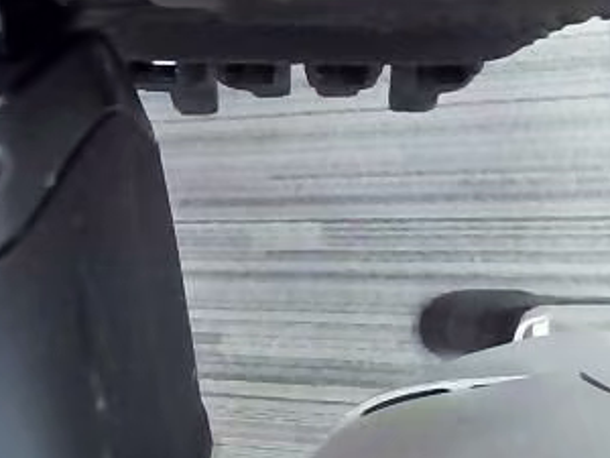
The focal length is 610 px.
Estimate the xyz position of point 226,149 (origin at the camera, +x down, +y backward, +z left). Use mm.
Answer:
(-82, -632, 82)

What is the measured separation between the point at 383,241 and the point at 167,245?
0.51 metres

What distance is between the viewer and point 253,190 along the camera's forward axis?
0.62 metres

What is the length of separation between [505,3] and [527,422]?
5.1 cm

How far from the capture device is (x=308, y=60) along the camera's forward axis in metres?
0.08

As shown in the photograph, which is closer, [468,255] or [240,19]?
[240,19]

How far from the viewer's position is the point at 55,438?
5.2 centimetres

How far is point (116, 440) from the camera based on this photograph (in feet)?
0.19

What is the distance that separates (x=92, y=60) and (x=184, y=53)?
0.070ft

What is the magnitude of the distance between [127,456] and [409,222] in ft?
1.73

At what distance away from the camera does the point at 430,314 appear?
1.835 feet

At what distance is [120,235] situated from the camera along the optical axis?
62 millimetres

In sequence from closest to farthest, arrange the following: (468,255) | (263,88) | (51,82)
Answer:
(51,82) → (263,88) → (468,255)

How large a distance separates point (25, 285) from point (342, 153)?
1.837ft

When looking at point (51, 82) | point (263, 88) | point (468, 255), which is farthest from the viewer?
point (468, 255)

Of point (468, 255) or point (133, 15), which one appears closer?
point (133, 15)

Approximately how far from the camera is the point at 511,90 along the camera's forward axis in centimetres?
57.1

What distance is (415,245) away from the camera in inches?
22.49

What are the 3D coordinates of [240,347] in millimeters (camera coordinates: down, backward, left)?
(115, -597, 63)

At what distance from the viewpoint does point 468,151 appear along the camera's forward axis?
572mm

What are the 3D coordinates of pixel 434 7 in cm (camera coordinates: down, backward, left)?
(-2.2, -6.3, -1.3)

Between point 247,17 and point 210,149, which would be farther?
point 210,149

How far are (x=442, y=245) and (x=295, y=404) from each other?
198 mm
